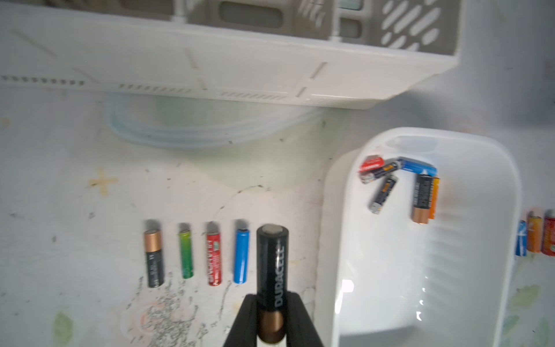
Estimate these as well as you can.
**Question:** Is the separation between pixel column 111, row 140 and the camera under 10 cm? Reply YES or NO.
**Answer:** NO

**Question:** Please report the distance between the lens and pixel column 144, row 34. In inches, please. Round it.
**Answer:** 4 in

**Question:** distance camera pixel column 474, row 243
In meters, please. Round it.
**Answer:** 0.19 m

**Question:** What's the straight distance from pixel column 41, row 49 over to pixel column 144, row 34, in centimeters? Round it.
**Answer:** 7 cm

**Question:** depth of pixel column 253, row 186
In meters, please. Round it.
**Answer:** 0.19 m

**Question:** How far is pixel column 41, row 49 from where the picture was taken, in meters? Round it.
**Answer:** 0.11 m

